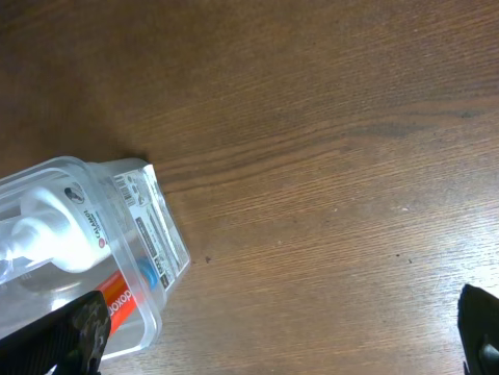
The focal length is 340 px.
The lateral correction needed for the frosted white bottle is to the left.
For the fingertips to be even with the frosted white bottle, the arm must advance 3.6 inches.
